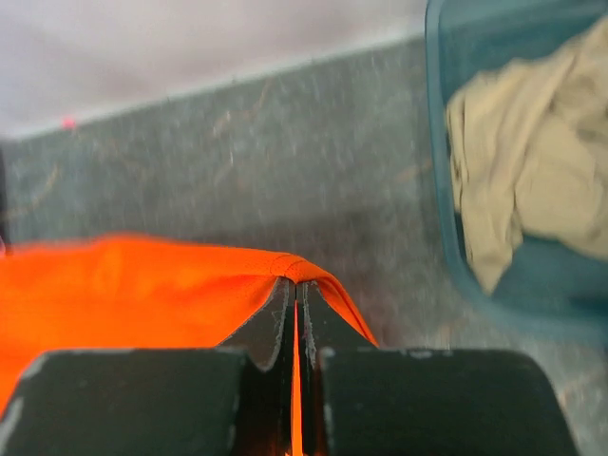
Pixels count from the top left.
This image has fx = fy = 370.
Compare point <503, 310> with point <109, 160>: which one is closer to the camera? point <503, 310>
Compare point <142, 145> with point <495, 230>: which one is closer to the camera? point <495, 230>
Quick one: depth of point <222, 18>? 0.395 meters
Tell me the distance between the camera and point <428, 127>. 0.410 meters
Estimate the distance from the camera to point <454, 234>. 0.369 meters
Straight-line distance, point <142, 145> to point <503, 310>? 0.481 meters
